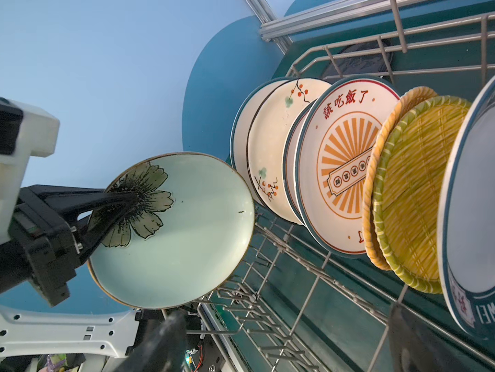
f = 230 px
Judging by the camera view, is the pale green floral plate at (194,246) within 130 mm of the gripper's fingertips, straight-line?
nope
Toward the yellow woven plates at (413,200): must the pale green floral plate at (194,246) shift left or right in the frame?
right
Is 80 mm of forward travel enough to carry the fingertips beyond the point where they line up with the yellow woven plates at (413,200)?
nope
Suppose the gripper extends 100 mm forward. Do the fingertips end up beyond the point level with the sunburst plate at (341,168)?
nope
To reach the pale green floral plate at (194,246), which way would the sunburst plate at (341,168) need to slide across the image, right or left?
left
